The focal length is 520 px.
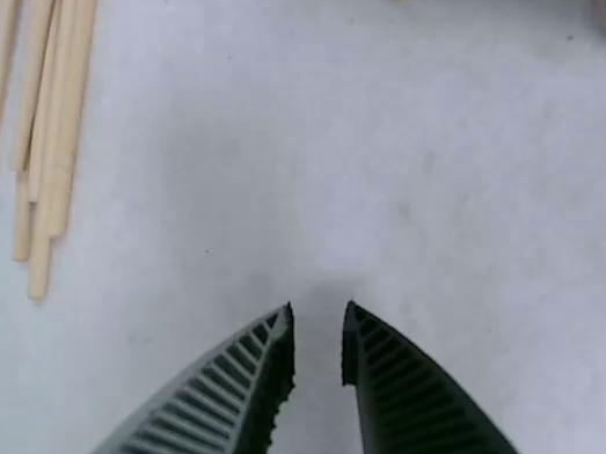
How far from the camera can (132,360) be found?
0.176m

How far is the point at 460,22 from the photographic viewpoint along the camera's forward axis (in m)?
0.132

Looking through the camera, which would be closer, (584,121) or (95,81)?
(584,121)

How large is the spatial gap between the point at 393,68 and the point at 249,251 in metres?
0.067

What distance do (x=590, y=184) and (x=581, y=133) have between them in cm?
1.2

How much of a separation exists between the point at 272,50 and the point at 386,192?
55mm

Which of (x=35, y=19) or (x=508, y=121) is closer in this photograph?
(x=508, y=121)

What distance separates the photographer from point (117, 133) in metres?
0.184

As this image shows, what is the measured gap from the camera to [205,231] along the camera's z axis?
16.4cm

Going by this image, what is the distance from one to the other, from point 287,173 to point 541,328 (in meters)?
0.079

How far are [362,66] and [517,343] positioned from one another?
82mm

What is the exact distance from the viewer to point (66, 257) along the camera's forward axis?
191 mm

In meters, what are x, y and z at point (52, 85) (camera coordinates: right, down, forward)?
(-0.091, -0.052, 0.196)

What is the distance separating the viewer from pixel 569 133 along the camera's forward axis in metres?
0.120

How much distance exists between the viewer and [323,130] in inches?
5.84

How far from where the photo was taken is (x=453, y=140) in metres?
0.132

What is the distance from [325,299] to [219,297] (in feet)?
0.117

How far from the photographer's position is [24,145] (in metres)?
0.201

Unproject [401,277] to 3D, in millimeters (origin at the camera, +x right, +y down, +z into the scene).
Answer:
(26, 13, 137)

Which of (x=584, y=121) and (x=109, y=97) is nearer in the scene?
(x=584, y=121)

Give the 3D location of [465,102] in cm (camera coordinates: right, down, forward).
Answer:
(4.1, -3.1, 13.1)
